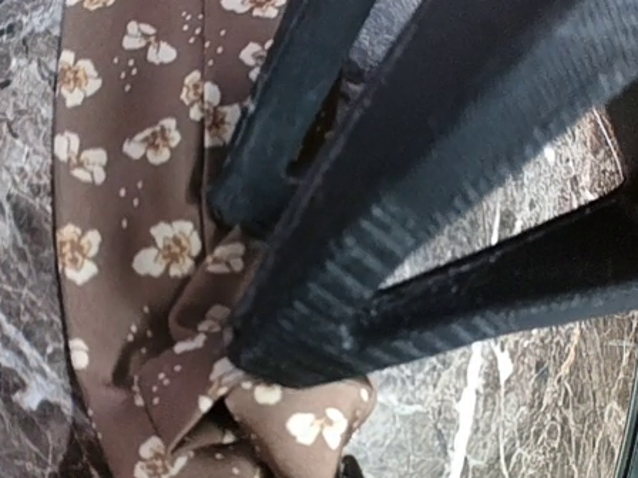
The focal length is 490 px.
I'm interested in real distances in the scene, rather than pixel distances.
how far away is point <539, 370> from point <26, 3>
Use a full sentence.
Measured in 3D, the distance from point <26, 3> to point <539, 370> is 17.2 cm.
What's the z-distance of point <336, 356> from the camera? Use a full sentence.
Point <336, 356> appears at a camera distance of 6.5 cm.
depth of point <539, 370>
Use a full sentence.
Seen from the camera, point <539, 370> lies at a depth of 14.5 cm.
Where along the depth axis is point <614, 171>, counting from the camera? Use a full sentence.
The range from the camera to point <614, 171> is 18.6 cm.
From where this photo was taken, how far away is point <332, 411>? Use a full sentence.
The estimated depth of point <332, 411> from the camera is 7.9 cm.
distance from camera to point <26, 3>? Use a full sentence.
Point <26, 3> has a depth from the camera of 7.8 cm.
Depth reading at point <180, 460>? Use a full sentence.
Point <180, 460> is at a depth of 7.8 cm.
